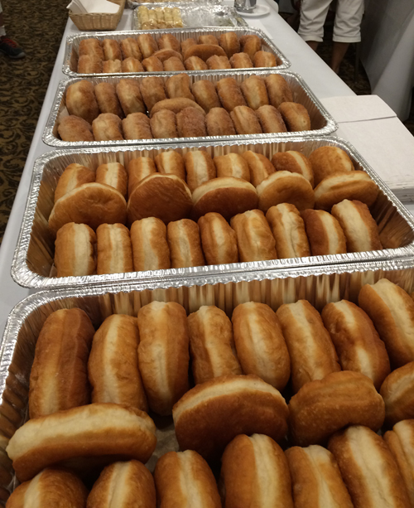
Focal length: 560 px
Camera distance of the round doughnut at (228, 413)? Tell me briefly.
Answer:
47.2 centimetres from the camera.
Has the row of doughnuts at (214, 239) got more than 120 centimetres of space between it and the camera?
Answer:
No.
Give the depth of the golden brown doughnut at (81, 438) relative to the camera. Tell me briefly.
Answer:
Close to 44.8 centimetres.
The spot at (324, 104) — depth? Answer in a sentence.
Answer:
It's 91.6 centimetres away.
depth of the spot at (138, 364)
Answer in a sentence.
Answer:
The spot at (138, 364) sits about 52.3 centimetres away.
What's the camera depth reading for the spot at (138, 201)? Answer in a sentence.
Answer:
I'd estimate 65.5 centimetres.
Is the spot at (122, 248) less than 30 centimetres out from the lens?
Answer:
No.
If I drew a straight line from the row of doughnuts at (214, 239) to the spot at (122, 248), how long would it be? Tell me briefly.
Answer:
Approximately 10.3 centimetres.
